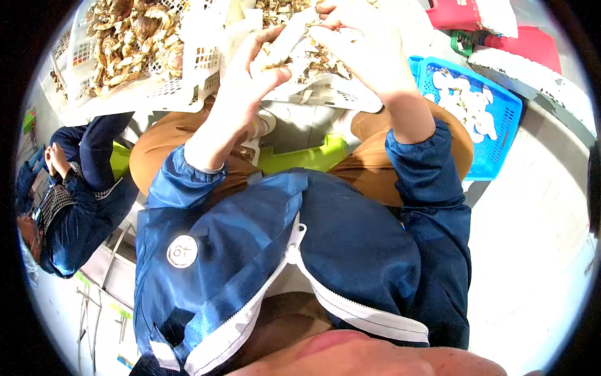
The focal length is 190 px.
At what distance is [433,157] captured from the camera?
197 mm

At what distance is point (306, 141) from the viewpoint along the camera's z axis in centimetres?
78.9

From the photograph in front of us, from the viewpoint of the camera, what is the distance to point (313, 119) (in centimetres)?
72.9

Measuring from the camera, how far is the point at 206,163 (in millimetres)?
221

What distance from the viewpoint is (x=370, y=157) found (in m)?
0.378

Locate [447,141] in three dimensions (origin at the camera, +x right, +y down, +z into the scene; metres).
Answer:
(0.172, -0.060, 0.194)

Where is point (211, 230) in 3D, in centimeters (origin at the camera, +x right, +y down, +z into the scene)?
(-8.8, 3.6, 15.0)

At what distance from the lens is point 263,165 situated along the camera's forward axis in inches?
29.28

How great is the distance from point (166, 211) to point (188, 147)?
0.342 feet

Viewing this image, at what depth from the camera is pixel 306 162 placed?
2.243 ft

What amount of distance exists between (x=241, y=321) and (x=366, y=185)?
338 millimetres

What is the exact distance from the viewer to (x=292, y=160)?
0.719 meters

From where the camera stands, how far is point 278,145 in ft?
2.574

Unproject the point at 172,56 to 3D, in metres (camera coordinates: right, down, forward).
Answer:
(-0.226, -0.216, 0.193)
